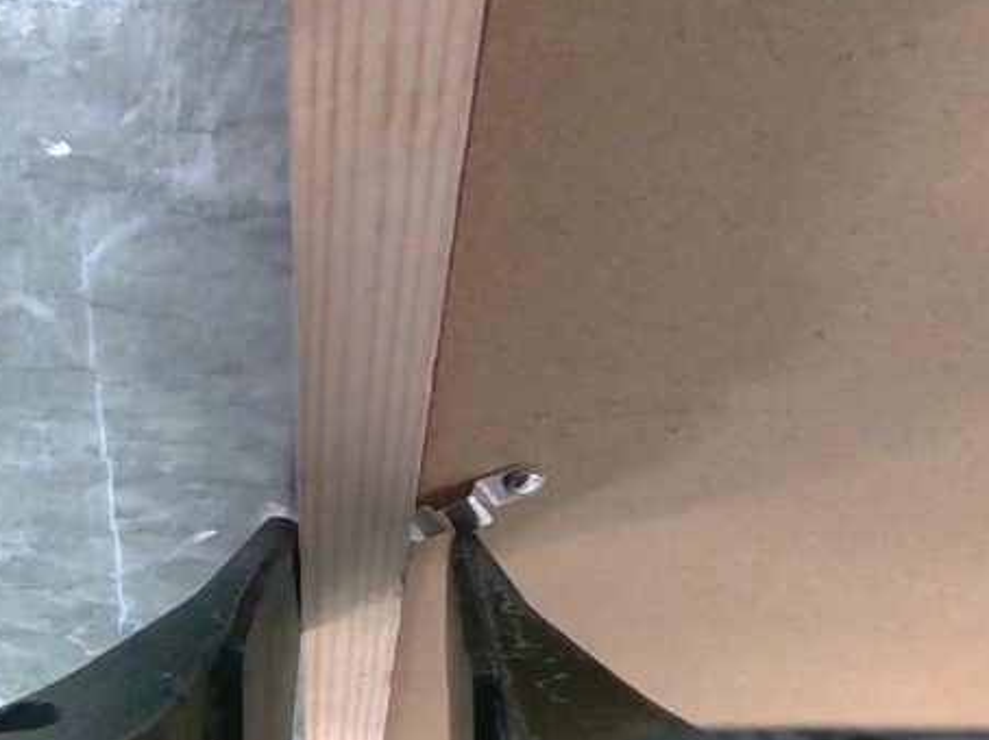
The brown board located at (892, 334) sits 0.080 m from the gripper's fingertips.
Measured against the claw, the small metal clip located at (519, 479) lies right.
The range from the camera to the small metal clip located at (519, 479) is 0.144 m.
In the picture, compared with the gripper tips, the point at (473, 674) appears lower.
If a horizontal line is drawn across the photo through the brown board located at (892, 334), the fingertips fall below it.
